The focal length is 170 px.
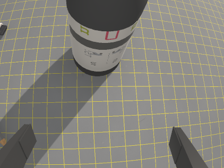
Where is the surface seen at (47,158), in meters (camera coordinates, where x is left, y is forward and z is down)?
(0.068, 0.158, 0.075)

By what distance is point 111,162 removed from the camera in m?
0.166

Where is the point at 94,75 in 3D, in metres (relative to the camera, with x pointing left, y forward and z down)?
(0.019, 0.189, -0.009)

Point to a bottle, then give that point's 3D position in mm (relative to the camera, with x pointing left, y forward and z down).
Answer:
(103, 16), at (5, 95, -39)

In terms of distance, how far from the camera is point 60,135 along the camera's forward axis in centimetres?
16.8

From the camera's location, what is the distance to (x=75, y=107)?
0.585ft

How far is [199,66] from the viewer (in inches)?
8.54

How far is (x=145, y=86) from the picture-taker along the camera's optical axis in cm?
19.6

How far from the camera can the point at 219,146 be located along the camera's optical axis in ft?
0.613

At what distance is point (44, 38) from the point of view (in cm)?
19.7

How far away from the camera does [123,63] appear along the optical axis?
201mm

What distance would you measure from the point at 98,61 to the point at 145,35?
9.4 centimetres
